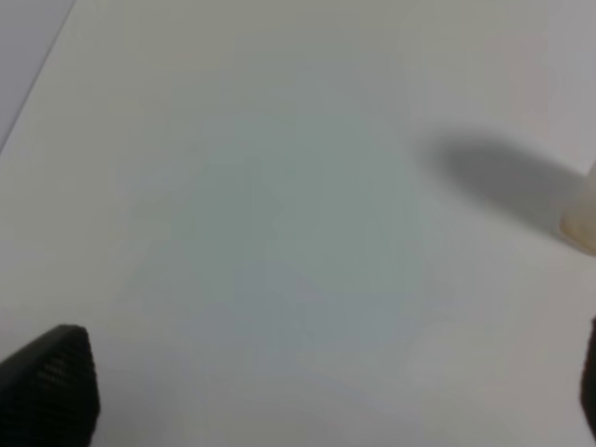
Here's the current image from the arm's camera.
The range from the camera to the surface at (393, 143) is 48.1 cm.
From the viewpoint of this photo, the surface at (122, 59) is 55.5 cm away.
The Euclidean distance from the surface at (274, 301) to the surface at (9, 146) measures 26.6 cm.
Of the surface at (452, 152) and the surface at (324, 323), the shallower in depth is the surface at (324, 323).
